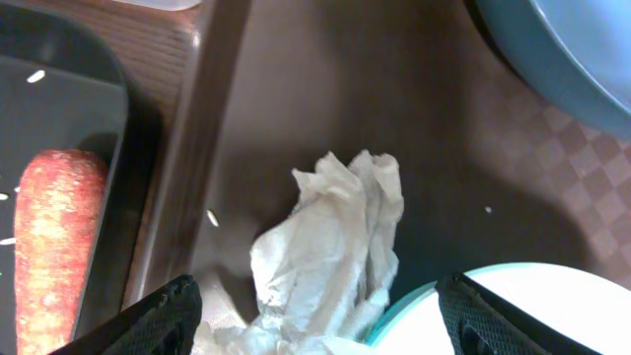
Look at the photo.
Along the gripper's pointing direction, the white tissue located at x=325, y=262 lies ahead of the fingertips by 2.6 centimeters.
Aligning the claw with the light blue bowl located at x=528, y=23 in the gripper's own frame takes 6.8 centimeters to the right and 7.2 centimeters up.
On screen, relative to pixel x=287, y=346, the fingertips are higher.
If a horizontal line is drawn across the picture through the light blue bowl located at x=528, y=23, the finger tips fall below it.
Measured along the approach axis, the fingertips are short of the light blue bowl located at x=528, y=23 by 4.1 centimeters.
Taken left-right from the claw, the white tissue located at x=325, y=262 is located 0.4 centimeters to the right.
